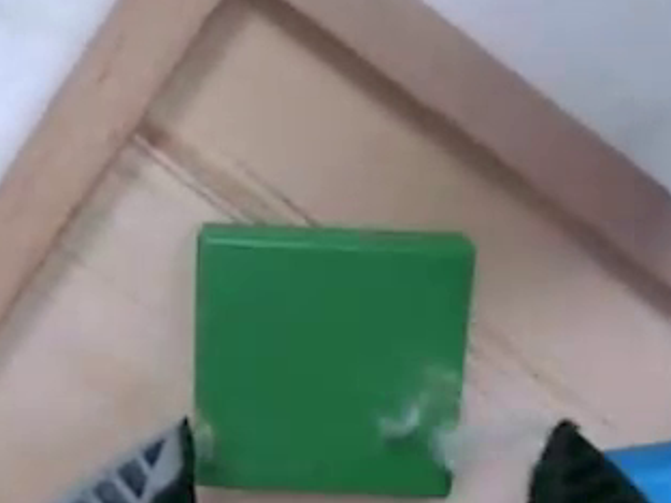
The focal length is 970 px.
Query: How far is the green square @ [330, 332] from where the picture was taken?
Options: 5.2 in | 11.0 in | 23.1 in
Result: 5.2 in
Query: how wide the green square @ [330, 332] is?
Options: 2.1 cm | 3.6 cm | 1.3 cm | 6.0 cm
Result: 3.6 cm
